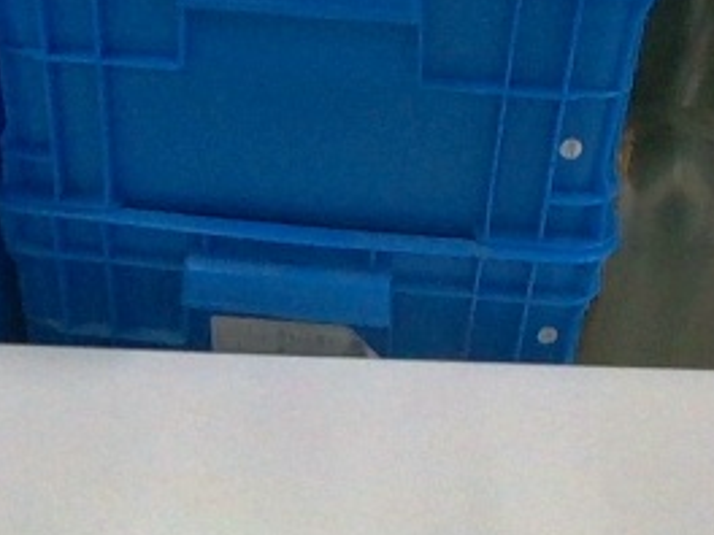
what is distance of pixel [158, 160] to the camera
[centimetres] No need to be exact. 52 cm
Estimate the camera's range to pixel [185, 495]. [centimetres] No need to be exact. 45 cm
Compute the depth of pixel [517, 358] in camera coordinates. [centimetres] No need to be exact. 57 cm
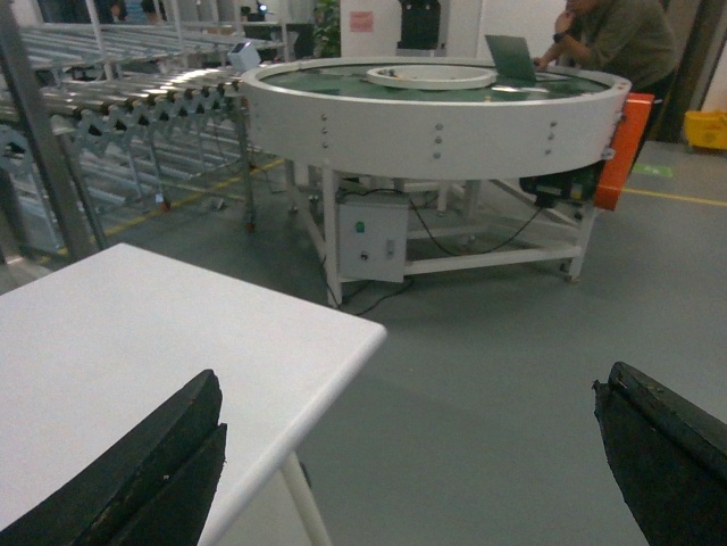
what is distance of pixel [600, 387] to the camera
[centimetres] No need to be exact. 11 cm
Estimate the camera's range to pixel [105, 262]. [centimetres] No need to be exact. 71 cm
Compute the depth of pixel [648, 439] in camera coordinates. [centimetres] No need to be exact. 8 cm
